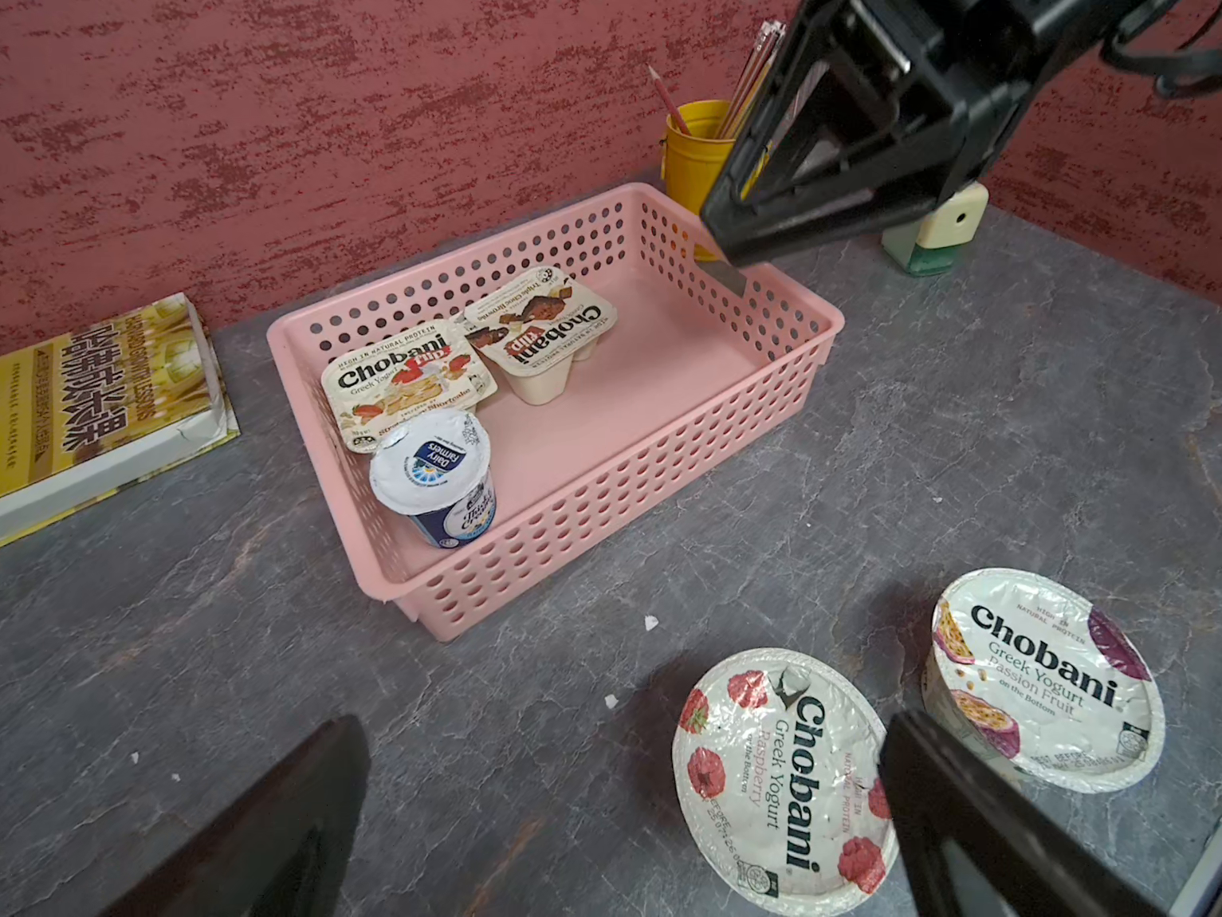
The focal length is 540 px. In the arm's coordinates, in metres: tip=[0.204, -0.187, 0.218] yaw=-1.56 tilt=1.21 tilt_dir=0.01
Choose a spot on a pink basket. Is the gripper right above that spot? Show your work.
Pink basket: pixel (702, 370)
Going straight down, the gripper lands at: (636, 873)
Offset right in the picture: about 0.063 m
Offset up in the picture: about 0.321 m
Picture right, in the arm's axes = (cos(yaw), sin(yaw)) = (cos(-1.56), sin(-1.56)) = (0.011, -1.000)
Picture up, in the arm's axes = (-sin(yaw), cos(yaw)) = (1.000, 0.011)
Move = offset right * picture right + offset up * picture up = 0.063 * (0.011, -1.000) + 0.321 * (1.000, 0.011) = (0.322, -0.059) m
Target = tip + move = (0.204, -0.187) + (0.322, -0.059) = (0.526, -0.246) m
Distance to move = sqrt(0.322^2 + (-0.059)^2) = 0.327 m
Lined up (within 0.02 m)? 0.327 >= 0.02, so no
